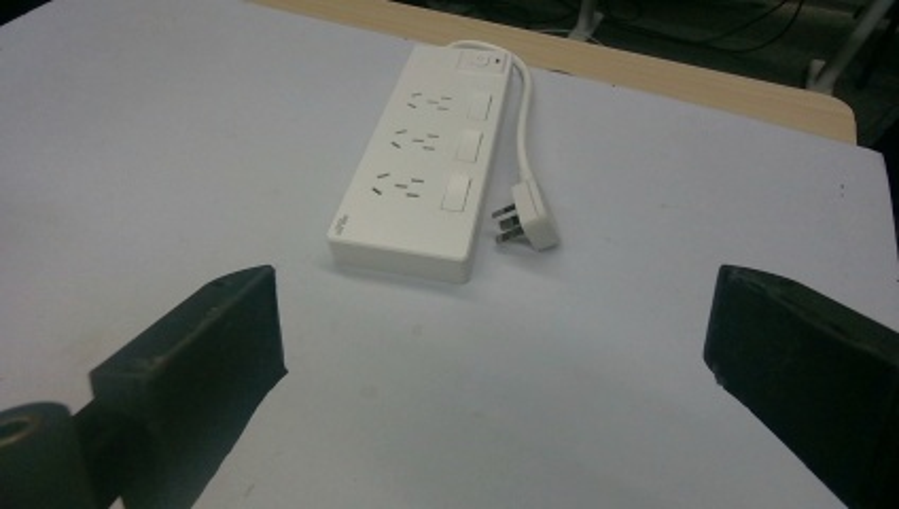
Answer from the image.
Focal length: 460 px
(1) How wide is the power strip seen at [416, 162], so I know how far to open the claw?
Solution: My estimate is 0.086 meters.
